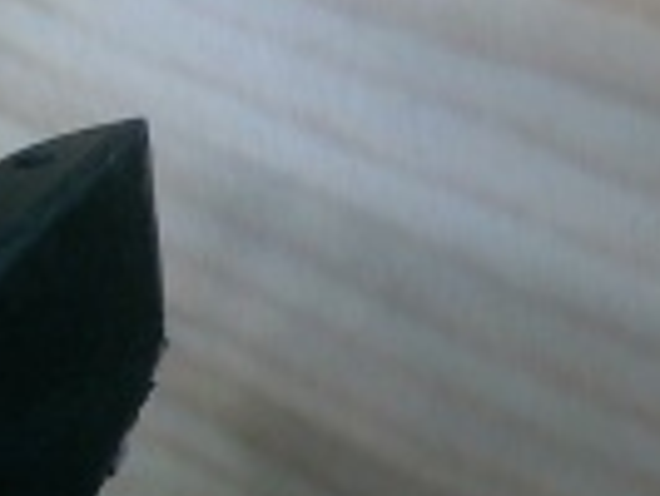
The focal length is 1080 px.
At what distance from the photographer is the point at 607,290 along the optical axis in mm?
116

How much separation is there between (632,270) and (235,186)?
0.046 meters

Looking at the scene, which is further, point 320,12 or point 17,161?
point 320,12

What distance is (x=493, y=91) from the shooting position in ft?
0.413

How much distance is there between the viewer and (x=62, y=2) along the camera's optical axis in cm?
14.0

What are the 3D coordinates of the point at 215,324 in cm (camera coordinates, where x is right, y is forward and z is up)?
(-1.2, 12.2, -0.8)

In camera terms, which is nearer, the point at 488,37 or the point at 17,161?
the point at 17,161

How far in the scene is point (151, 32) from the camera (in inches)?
5.38

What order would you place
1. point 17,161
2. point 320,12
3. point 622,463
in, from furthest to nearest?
1. point 320,12
2. point 622,463
3. point 17,161

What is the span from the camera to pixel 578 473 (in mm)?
110

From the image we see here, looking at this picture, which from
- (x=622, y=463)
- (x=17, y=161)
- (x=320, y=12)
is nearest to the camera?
(x=17, y=161)

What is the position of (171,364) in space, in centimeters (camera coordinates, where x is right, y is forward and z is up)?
(-1.6, 12.1, -1.2)

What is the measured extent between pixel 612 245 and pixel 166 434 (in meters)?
0.052

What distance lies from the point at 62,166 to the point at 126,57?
0.172ft

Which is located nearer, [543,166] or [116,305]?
[116,305]

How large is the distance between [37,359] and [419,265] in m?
0.052

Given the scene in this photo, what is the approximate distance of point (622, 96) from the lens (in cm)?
12.3

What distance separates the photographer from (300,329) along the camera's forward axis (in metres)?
0.120

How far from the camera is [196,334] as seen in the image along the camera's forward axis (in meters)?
0.122

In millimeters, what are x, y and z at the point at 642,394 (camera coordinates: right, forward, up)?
(33, 111, -15)

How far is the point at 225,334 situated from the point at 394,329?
0.018 meters

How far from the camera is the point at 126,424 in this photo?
0.095 meters
